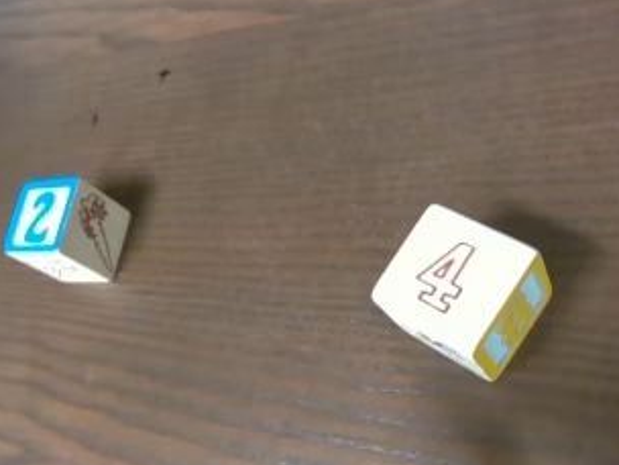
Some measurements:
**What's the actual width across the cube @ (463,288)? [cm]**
roughly 3.8 cm

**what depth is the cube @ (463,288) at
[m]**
The cube @ (463,288) sits about 0.157 m away.

